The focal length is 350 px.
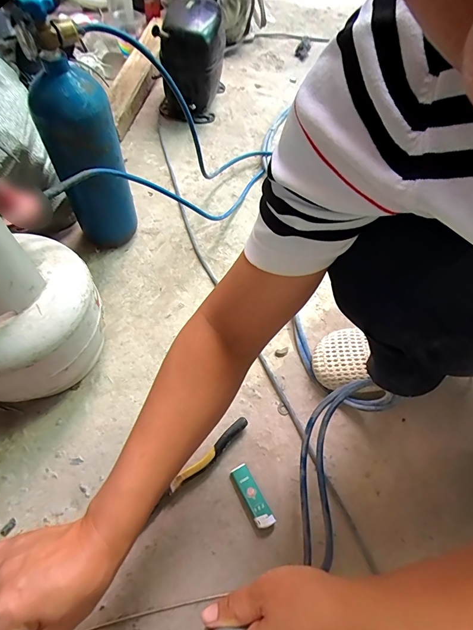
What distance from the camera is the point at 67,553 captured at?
0.276m

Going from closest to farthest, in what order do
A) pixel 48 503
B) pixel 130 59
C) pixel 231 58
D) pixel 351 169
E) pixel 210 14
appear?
1. pixel 351 169
2. pixel 48 503
3. pixel 210 14
4. pixel 130 59
5. pixel 231 58

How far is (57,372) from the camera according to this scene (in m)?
0.430

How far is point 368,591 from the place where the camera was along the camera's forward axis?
25.5 cm

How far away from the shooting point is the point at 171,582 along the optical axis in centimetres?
41.3

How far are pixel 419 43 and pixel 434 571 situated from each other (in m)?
0.321

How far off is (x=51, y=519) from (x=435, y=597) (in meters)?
0.417

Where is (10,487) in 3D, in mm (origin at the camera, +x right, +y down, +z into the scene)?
(-294, 226, 441)

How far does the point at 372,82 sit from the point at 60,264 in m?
0.384

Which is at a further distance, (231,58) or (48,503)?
(231,58)

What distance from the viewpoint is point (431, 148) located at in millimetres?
165

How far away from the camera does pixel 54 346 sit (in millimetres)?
396

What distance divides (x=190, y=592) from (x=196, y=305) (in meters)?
0.398

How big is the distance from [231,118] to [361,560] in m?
0.962

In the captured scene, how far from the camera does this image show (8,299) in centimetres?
35.8

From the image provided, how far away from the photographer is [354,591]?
25.8 cm

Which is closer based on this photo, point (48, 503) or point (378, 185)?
point (378, 185)

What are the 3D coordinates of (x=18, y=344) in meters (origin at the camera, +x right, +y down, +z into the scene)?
(-0.240, 0.033, 0.373)

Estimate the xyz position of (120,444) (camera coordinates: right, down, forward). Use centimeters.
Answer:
(-16.3, 18.2, 48.2)

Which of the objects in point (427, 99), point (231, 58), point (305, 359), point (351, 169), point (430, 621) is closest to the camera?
point (427, 99)

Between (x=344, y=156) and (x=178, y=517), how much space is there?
454 mm

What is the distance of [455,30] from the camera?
0.326ft

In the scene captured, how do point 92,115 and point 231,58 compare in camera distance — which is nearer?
point 92,115
